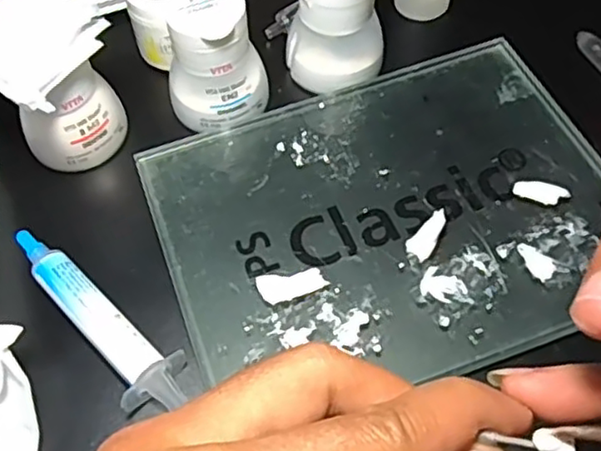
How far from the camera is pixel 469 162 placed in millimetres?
313

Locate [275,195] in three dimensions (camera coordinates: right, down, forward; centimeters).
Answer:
(-1.2, -1.4, 30.6)

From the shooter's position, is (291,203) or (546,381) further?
(291,203)

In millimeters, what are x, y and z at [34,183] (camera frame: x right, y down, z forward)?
(-138, -22, 331)

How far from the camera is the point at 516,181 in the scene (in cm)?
30.0

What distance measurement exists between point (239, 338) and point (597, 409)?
5.57 inches

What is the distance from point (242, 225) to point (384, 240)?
0.210 ft

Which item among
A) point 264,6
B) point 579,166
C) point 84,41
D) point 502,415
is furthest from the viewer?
point 264,6

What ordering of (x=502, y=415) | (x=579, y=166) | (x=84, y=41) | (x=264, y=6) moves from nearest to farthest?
(x=502, y=415)
(x=84, y=41)
(x=579, y=166)
(x=264, y=6)

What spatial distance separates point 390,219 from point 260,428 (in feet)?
0.533

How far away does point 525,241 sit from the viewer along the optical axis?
286 mm

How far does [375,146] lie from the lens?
31.3cm

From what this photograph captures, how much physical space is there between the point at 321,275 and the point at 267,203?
0.048 meters

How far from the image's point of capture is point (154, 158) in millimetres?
316

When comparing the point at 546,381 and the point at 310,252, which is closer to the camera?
the point at 546,381

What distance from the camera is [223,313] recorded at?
0.274 metres

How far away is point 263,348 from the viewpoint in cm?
26.2

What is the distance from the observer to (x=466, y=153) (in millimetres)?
316

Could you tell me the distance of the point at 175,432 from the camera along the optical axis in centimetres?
14.6

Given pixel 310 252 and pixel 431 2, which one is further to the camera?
pixel 431 2

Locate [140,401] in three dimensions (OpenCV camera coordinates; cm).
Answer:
(-6.2, 6.8, 25.2)

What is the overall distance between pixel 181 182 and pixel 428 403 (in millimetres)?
191

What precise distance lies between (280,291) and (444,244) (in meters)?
0.075
